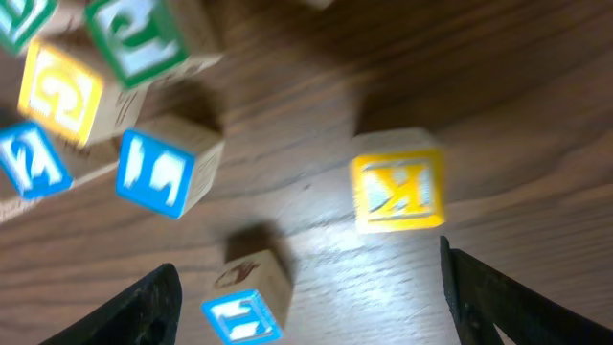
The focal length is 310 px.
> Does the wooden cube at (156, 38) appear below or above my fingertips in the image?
above
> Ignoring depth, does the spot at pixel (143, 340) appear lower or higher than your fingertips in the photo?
lower
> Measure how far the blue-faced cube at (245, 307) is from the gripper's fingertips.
2.2 in
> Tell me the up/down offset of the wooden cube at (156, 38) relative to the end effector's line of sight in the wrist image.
2.7 in up
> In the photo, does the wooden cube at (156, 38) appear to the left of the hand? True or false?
true
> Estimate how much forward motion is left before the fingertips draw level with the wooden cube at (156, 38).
1.6 in
